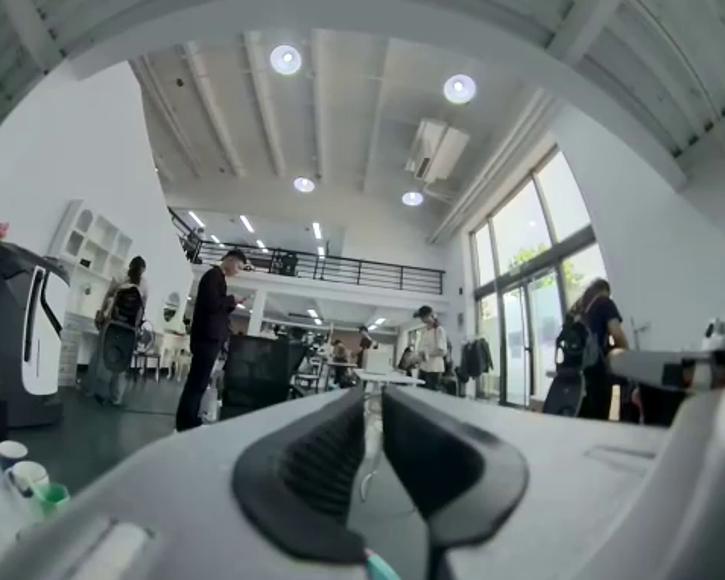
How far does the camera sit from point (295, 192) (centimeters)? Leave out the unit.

640

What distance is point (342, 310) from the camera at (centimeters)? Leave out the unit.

702

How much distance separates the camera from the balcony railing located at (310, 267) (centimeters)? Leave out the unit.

621

